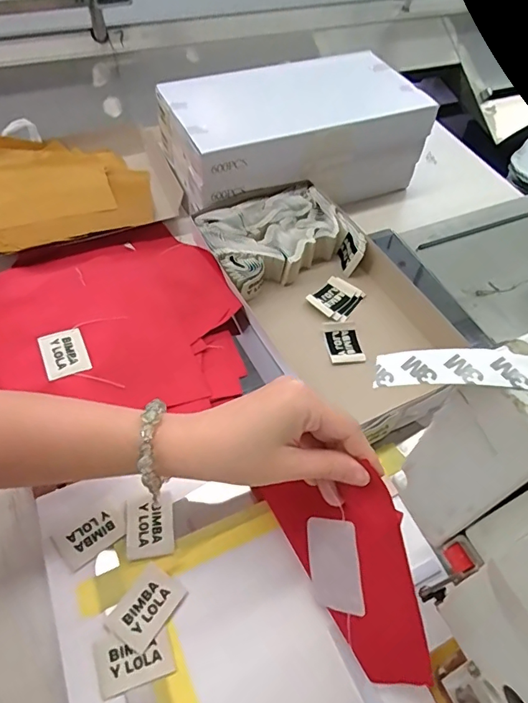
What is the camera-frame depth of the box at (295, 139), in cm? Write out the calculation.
Opposite edges: (165, 154), (437, 113)
True size parallel to the image plane: about 36.6 cm
Size in the image = sqrt((437 - 165)^2 + (154 - 113)^2) = 275 px
Focal length: about 480 px
Distance = focal length * true size / size in the image = 480 * 36.6 / 275 = 63.9 cm
